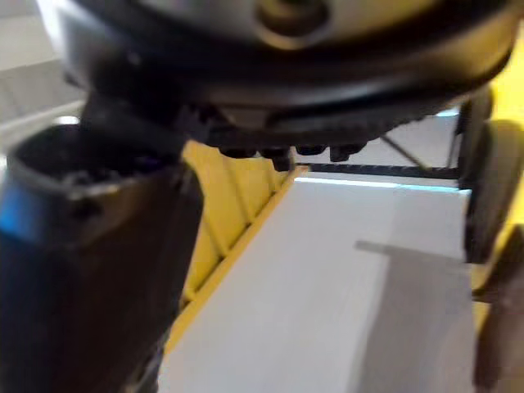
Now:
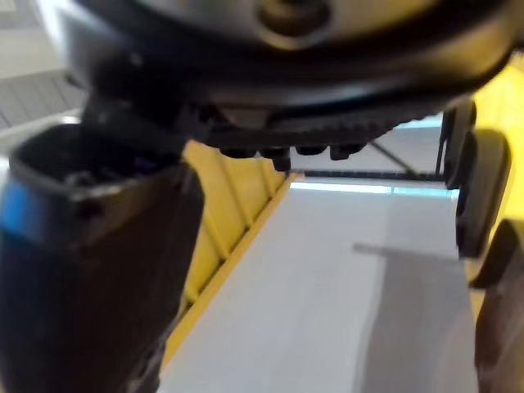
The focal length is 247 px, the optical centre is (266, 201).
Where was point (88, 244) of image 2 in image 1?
on the gripper
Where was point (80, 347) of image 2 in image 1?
on the gripper
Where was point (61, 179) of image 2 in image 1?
on the gripper
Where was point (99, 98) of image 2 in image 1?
on the gripper
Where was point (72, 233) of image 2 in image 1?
on the gripper
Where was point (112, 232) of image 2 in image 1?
on the gripper
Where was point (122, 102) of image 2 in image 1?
on the gripper
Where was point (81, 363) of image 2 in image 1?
on the gripper
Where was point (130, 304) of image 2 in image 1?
on the gripper
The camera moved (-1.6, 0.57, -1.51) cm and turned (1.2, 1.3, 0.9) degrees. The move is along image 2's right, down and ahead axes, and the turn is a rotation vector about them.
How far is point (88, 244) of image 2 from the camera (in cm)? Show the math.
Match in image 1: it moves with the camera, so can't triangulate
Depth ≈ 4.1 cm
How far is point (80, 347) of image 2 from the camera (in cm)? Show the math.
Match in image 1: it moves with the camera, so can't triangulate
Depth ≈ 4.4 cm
